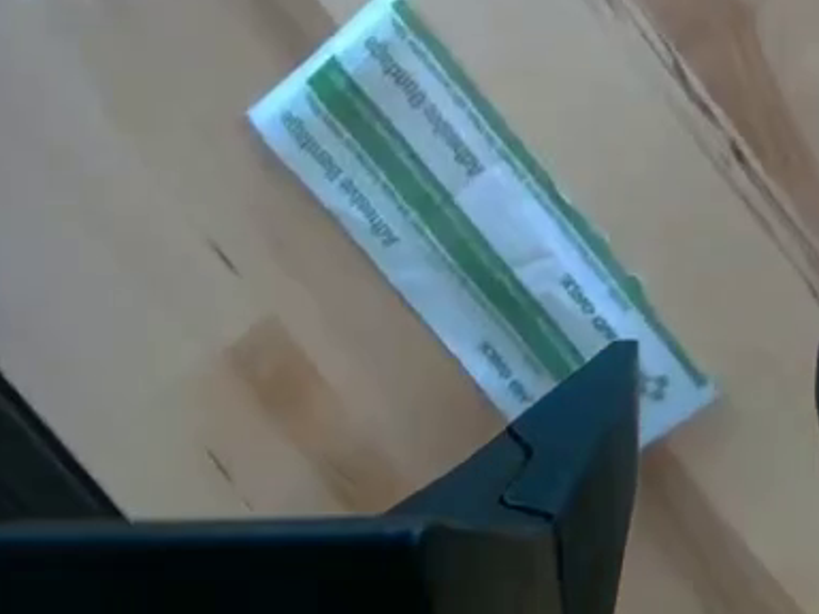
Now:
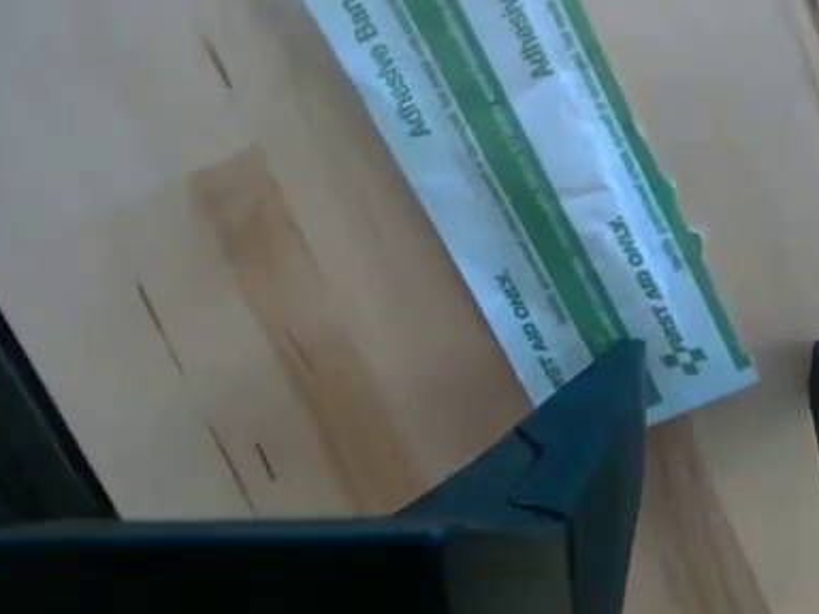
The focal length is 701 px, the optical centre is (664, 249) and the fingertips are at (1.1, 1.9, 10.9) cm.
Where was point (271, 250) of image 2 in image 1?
[301, 392]
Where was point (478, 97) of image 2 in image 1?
[429, 202]
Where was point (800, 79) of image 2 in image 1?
[691, 146]
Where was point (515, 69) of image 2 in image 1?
[453, 172]
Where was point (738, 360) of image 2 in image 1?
[697, 380]
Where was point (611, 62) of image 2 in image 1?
[529, 149]
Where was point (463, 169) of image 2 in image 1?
[431, 263]
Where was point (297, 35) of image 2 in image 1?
[281, 188]
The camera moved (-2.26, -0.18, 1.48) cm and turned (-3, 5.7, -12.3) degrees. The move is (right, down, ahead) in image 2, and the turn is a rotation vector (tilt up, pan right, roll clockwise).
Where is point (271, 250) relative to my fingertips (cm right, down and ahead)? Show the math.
Same point in image 1: (301, 392)
Lens distortion: small
Corrected for the turn = (301, 392) rotated by (3, -5.7, 12.3) degrees = (191, 270)
Shift in x = 191 − 271 = -80 px
Pixels from centre = 191 − 664 = -473 px
Depth = (focal length × move right − pixels from centre × move ahead) / shift = (701 × (-2.26) − (-473) × 1.48) / (-80) = (-1584.26 − (-700.04)) / (-80) = -884.22 / (-80) = 11.1 cm
Right of the camera = (x − centre x) × depth / focal length = (271 − 664) × 11.1 / 701 = -6.2 cm
Down from the camera = (y − centre y) × depth / focal length = (250 − 249) × 11.1 / 701 = 0.0 cm
Offset = (right, down, depth) − fingertips = (-6.2, 0.0, 11.1) − (1.1, 1.9, 10.9) = (-7.3, -1.9, 0.2) cm
Would the fingertips close on that exact spot? no
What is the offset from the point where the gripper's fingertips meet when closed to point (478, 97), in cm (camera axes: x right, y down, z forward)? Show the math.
Same point in image 1: (429, 202)
Lens distortion: small
Corrected for the turn = (429, 202) rotated by (3, -5.7, 12.3) degrees = (367, 104)
Shift in x = 367 − 478 = -111 px
Pixels from centre = 367 − 664 = -297 px
Depth = (focal length × move right − pixels from centre × move ahead) / shift = (701 × (-2.26) − (-297) × 1.48) / (-111) = (-1584.26 − (-439.56)) / (-111) = -1144.7 / (-111) = 10.3 cm
Right of the camera = (x − centre x) × depth / focal length = (478 − 664) × 10.3 / 701 = -2.7 cm
Down from the camera = (y − centre y) × depth / focal length = (97 − 249) × 10.3 / 701 = -2.2 cm
Offset = (right, down, depth) − fingertips = (-2.7, -2.2, 10.3) − (1.1, 1.9, 10.9) = (-3.8, -4.1, -0.6) cm
Would the fingertips close on that exact spot? no
